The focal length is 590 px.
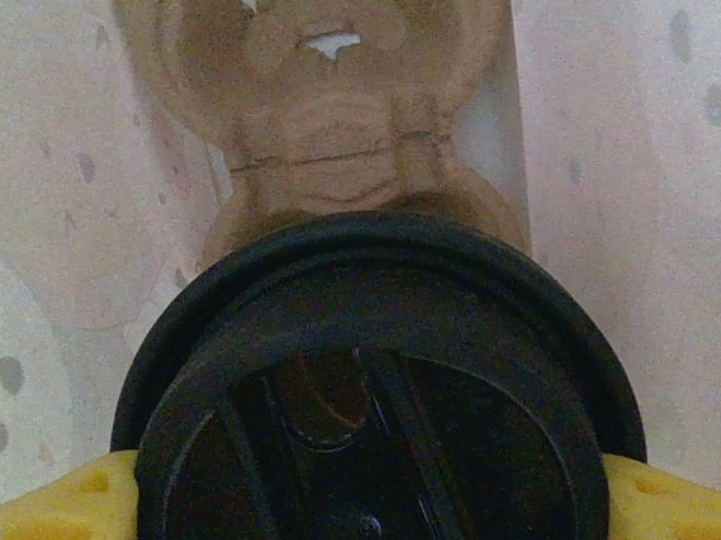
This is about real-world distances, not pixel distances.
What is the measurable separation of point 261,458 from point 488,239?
0.155 ft

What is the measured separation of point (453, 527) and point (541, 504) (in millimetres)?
13

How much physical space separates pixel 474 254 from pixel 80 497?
0.065 meters

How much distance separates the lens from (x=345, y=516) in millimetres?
88

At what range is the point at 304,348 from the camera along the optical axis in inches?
3.05

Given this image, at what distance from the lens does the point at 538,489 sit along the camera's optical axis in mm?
79

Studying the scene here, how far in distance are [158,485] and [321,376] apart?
26 mm

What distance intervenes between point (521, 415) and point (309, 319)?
0.032 meters

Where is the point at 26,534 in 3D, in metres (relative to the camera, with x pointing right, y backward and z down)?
(-0.039, -0.070, 0.031)

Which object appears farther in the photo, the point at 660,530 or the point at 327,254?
the point at 327,254

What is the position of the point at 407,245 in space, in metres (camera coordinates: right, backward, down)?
(0.007, -0.092, -0.004)

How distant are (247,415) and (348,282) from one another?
2.4 cm

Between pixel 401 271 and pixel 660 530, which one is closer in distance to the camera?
pixel 660 530

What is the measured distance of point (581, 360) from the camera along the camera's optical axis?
0.312ft

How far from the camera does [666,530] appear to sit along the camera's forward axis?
0.222 feet

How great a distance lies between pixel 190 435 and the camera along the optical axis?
0.263ft

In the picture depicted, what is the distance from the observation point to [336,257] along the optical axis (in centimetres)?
9.3

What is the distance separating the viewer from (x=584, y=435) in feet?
0.257

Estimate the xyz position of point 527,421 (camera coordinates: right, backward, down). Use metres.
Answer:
(0.023, -0.080, 0.021)

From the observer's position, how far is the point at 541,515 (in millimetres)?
79
